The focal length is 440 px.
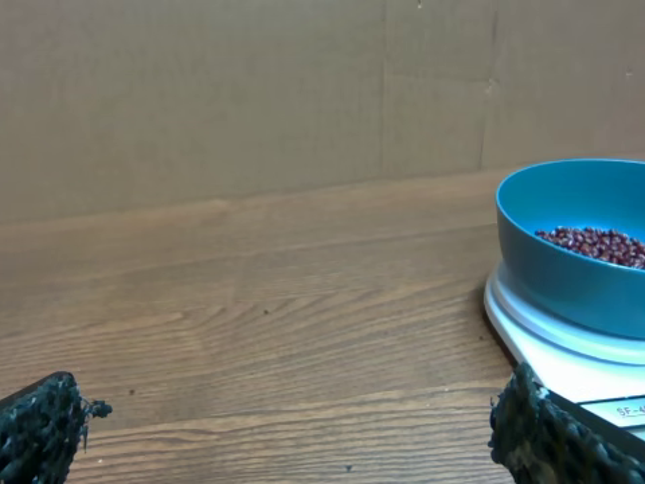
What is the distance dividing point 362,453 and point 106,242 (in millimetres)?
399

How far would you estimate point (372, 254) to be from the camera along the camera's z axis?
0.455 metres

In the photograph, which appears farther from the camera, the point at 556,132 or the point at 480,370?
the point at 556,132

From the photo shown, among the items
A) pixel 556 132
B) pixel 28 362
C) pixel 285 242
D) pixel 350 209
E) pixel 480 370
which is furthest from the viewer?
pixel 556 132

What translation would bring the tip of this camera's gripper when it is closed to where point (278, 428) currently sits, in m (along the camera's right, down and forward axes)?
(-0.022, 0.087, 0.186)

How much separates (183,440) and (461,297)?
252 mm

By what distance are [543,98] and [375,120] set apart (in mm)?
234

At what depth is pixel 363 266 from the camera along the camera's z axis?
438 millimetres

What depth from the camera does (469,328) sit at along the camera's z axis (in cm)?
35.4

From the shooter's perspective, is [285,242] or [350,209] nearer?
[285,242]

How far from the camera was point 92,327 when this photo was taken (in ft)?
1.240

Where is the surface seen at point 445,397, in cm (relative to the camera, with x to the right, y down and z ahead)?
(8.2, 10.4, 29.6)

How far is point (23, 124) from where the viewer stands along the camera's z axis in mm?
525

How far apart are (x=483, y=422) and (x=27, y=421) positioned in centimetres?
26.8

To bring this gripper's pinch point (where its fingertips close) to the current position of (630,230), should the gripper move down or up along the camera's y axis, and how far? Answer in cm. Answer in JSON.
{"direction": "up", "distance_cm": 4.3}

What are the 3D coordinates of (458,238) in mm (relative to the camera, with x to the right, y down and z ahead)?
(145, -3, 475)

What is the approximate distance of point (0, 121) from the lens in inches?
20.45

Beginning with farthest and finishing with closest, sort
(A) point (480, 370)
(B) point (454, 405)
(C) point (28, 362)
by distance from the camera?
1. (C) point (28, 362)
2. (A) point (480, 370)
3. (B) point (454, 405)

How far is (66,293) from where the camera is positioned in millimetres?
424

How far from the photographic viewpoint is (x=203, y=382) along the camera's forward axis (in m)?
0.317

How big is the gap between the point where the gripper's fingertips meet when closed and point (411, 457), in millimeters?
199

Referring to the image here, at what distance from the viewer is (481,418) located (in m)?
0.281

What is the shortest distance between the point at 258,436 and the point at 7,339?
0.846 ft

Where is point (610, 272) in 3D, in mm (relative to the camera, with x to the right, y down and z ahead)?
(158, 17, 247)

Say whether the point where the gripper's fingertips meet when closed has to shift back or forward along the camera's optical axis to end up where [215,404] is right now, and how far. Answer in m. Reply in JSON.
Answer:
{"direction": "forward", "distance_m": 0.204}

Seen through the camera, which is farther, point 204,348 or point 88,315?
point 88,315

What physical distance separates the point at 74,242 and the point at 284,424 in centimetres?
38.4
